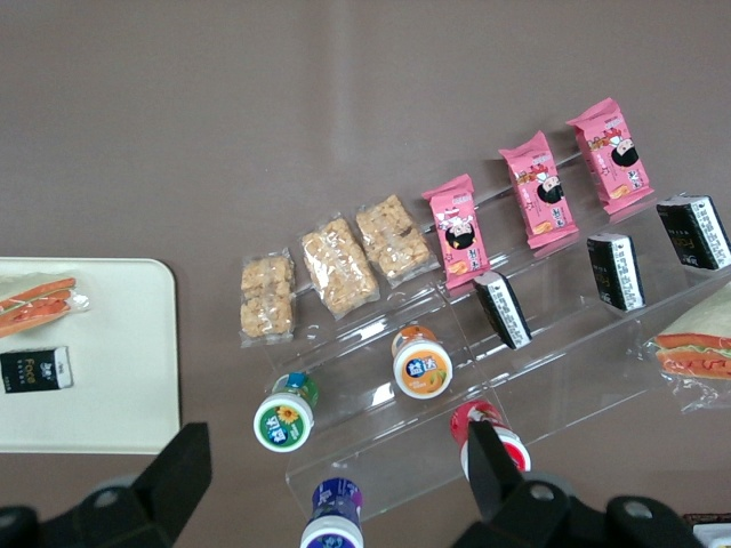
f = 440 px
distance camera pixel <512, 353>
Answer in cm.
57.2 centimeters
